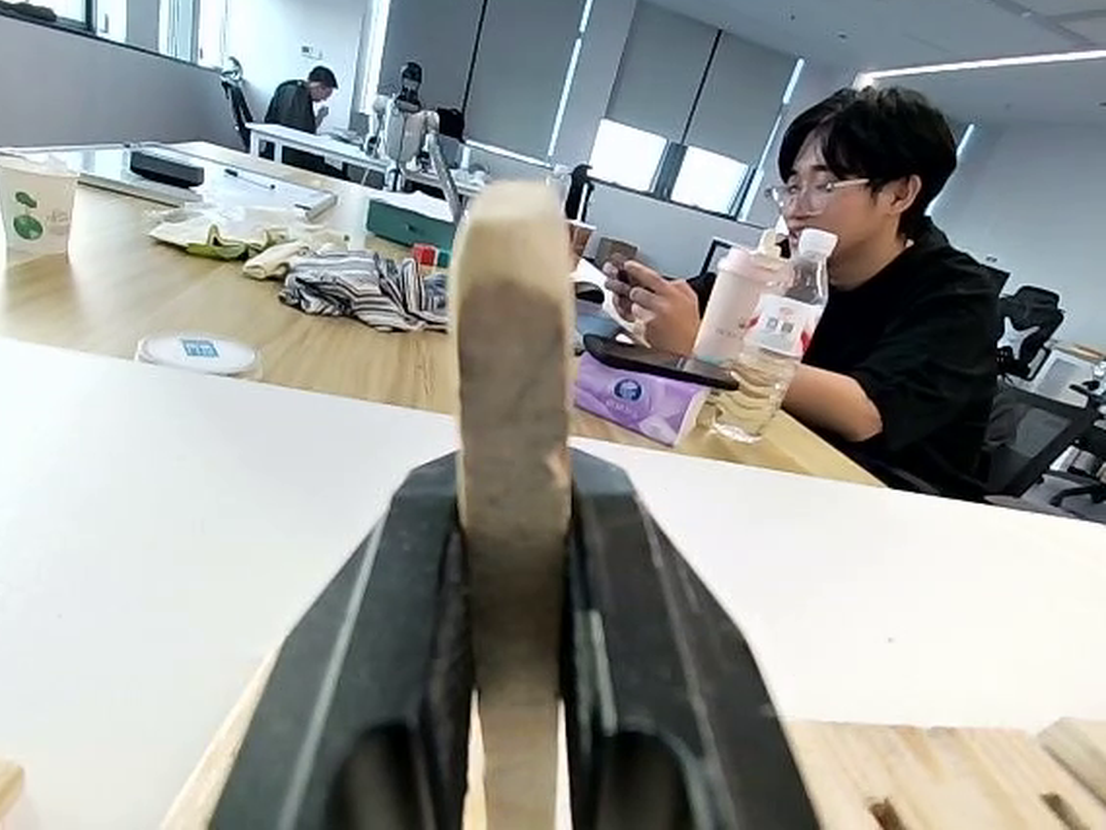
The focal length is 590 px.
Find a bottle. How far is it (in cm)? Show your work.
Pixel: (784, 323)
Endpoints: (751, 324), (807, 347)
Size in pixels = sqrt((807 - 751)^2 + (347 - 324)^2) = 61 px
Real size ≈ 6.1 cm
Depth = focal length * real size / size in pixels = 590 * 6.1 / 61 = 59.0 cm
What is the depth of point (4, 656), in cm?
21.0
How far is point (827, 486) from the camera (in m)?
0.543
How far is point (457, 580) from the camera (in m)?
0.065
